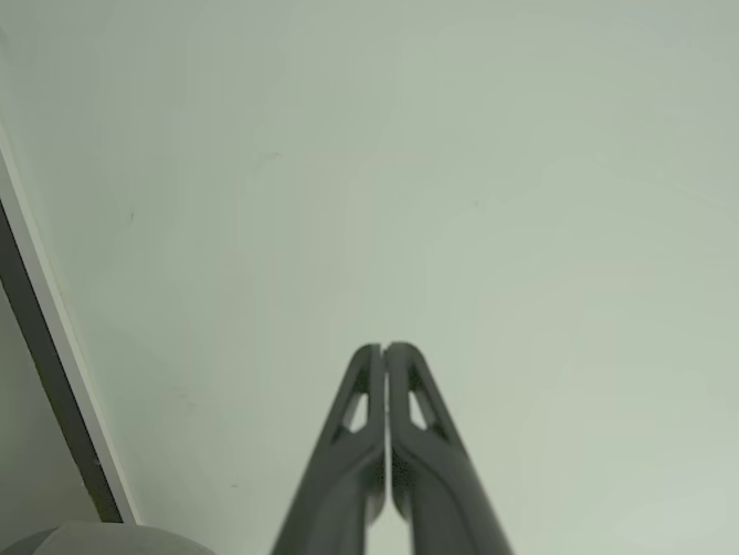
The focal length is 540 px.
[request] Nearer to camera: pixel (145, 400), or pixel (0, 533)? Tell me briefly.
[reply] Of pixel (145, 400) and pixel (0, 533), nearest the camera position is pixel (0, 533).
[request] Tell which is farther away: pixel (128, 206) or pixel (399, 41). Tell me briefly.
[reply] Ranking pixel (128, 206) and pixel (399, 41) by depth, the farther comes out as pixel (128, 206).
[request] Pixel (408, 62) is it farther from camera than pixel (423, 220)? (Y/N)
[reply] N.
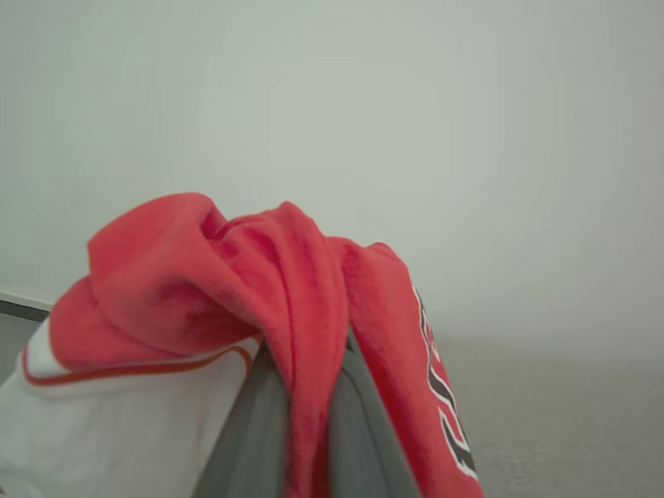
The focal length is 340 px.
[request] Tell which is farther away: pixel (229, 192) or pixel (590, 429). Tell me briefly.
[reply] Ranking pixel (229, 192) and pixel (590, 429) by depth, the farther comes out as pixel (229, 192).
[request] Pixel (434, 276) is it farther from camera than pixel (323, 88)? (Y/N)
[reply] Y.
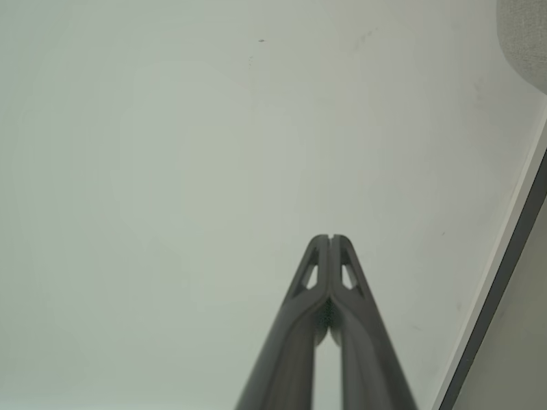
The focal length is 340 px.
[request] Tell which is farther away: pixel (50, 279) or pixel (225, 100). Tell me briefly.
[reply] Ranking pixel (50, 279) and pixel (225, 100) by depth, the farther comes out as pixel (50, 279).
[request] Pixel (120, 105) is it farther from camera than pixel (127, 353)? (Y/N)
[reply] N.
